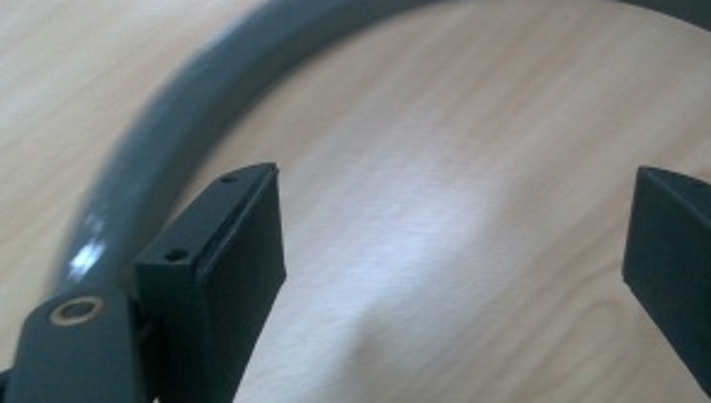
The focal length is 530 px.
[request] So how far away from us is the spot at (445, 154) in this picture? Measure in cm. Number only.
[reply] 16.3
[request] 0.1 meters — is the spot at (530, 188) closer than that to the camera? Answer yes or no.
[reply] no
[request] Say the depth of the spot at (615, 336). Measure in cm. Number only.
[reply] 13.5
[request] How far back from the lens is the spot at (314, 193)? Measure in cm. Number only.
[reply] 16.5
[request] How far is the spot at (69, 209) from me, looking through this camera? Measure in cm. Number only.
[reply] 17.6
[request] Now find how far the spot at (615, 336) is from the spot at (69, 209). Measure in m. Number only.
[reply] 0.168
